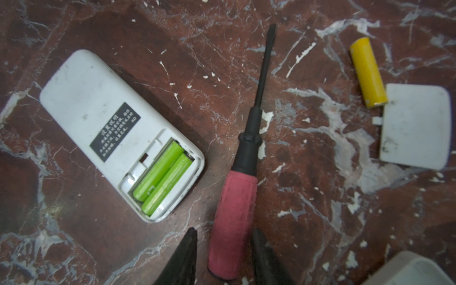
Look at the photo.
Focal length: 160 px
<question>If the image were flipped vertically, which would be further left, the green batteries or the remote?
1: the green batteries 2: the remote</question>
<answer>2: the remote</answer>
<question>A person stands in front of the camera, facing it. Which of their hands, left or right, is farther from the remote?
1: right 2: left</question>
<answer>2: left</answer>
